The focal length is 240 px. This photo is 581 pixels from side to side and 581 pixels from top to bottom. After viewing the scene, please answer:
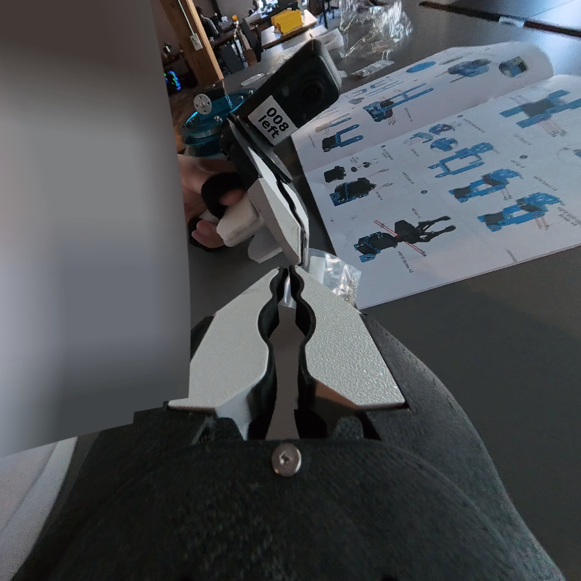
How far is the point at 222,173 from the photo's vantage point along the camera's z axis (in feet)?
0.65

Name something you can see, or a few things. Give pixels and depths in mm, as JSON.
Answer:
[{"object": "open instruction booklet", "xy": [440, 188], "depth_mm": 221}, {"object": "dark table", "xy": [471, 361], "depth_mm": 138}]

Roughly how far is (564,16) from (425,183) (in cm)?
38.6

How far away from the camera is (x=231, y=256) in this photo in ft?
0.84

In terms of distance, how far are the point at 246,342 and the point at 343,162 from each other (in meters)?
0.28

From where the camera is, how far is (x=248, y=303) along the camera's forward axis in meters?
0.10

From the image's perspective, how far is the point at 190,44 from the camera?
2833mm

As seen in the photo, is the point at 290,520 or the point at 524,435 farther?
the point at 524,435

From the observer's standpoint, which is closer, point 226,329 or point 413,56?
point 226,329

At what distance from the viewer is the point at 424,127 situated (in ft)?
0.93

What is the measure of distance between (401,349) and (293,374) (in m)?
0.10

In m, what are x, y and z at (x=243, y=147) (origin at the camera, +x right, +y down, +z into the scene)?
(-0.033, -0.101, 0.173)

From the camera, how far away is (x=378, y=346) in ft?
0.27

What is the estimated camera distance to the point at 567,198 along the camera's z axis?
0.18 metres

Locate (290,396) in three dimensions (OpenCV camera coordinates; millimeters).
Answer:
(0, 69, 157)

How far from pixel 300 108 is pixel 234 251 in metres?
0.14

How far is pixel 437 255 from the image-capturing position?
0.18m

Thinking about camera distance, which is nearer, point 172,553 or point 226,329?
point 172,553
